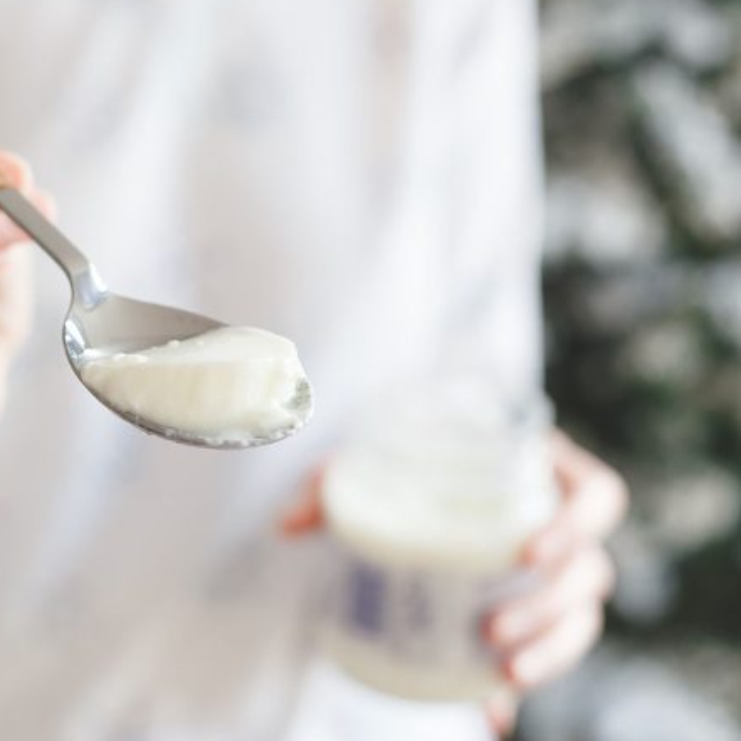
[request] When you look at this picture and think about how far things are from the camera, which would you say is nearer, the glass jar or the creamy white yogurt @ (207, 383)?
[reply] the creamy white yogurt
[request] Which is nearer in depth, the jar label or the spot at pixel (474, 274)?
[reply] the jar label
[request] how far is the glass jar @ (434, 533) from the creamy white yogurt @ (207, 383) in real life
[reply] about 184 mm
[request] Range to the spot at pixel (76, 488)?
[reply] about 698 mm
